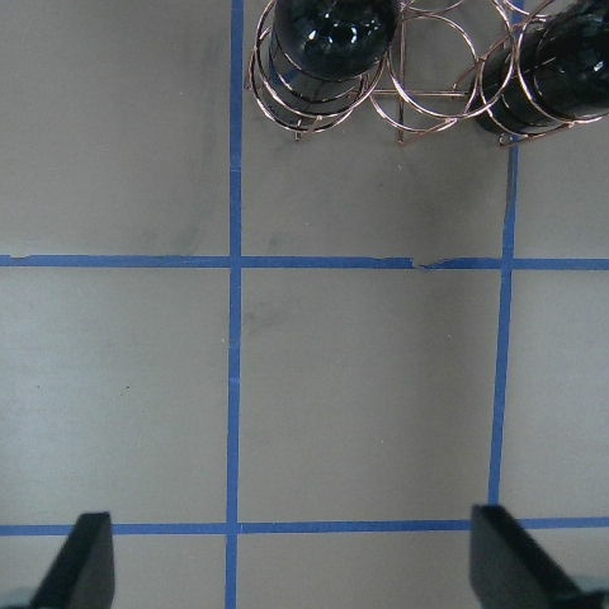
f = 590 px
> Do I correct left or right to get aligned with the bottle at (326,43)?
It's right for the bottle at (326,43).
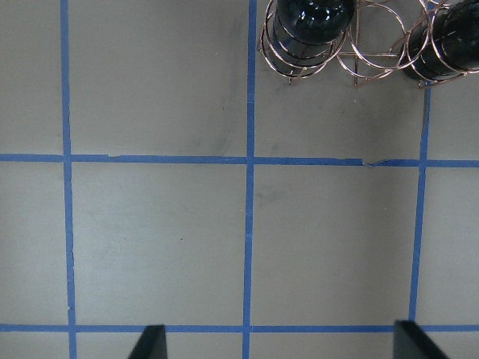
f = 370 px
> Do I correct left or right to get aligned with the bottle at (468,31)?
It's right for the bottle at (468,31).
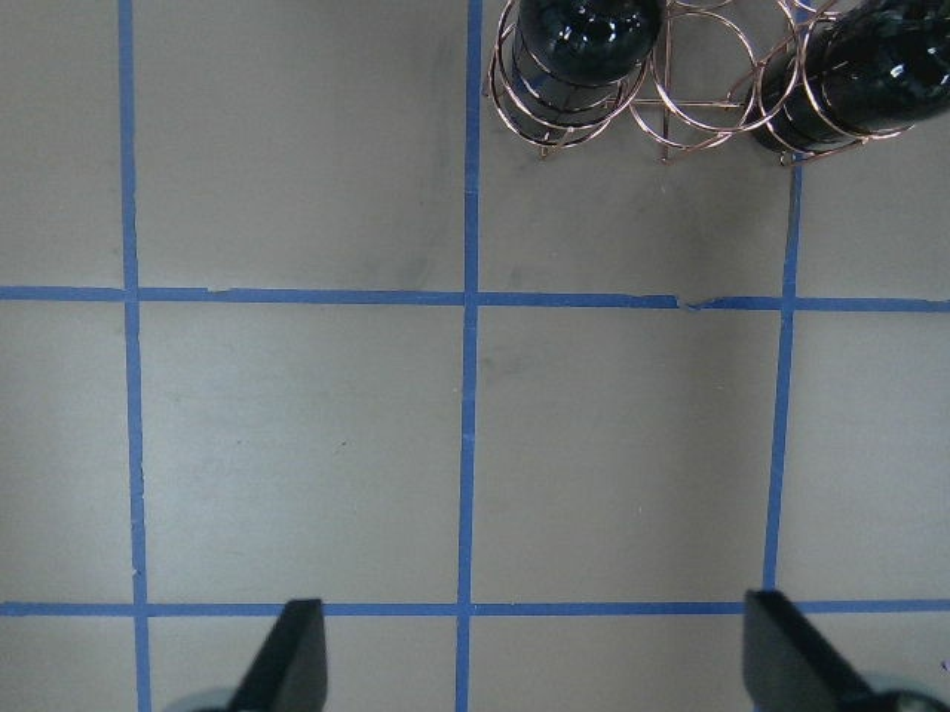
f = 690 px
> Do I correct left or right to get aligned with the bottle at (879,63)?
It's right for the bottle at (879,63).
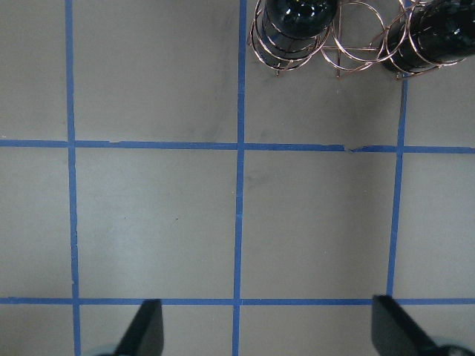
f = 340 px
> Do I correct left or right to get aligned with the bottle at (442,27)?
It's right for the bottle at (442,27).
